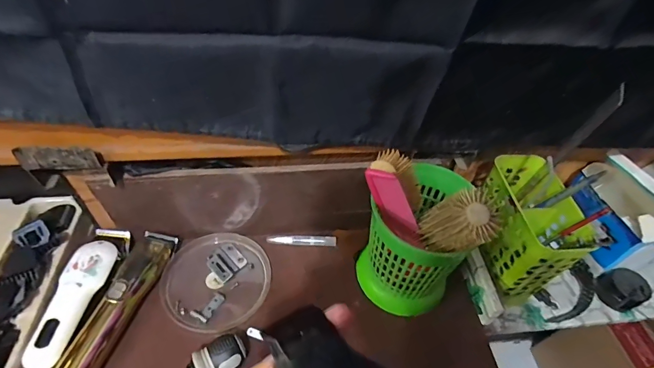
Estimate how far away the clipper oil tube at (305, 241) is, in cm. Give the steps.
Edge pixels: (266, 240), (336, 241)
Actual size ≈ 9.9 cm
Apparent size = sqrt((336 - 266)^2 + (241 - 240)^2) = 70 px
Focal length ≈ 360 px
Distance from the camera = focal length * actual size / apparent size = 360 * 9.9 / 70 = 50.9 cm
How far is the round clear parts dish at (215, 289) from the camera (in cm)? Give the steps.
Edge pixels: (159, 283), (270, 283)
Actual size ≈ 14.2 cm
Apparent size = 270 - 159 = 111 px
Distance from the camera = focal length * actual size / apparent size = 360 * 14.2 / 111 = 46.1 cm
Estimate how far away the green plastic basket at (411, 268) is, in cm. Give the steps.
Edge pixels: (414, 163), (414, 315)
Actual size ≈ 18.4 cm
Apparent size = 315 - 163 = 152 px
Distance from the camera = focal length * actual size / apparent size = 360 * 18.4 / 152 = 43.6 cm
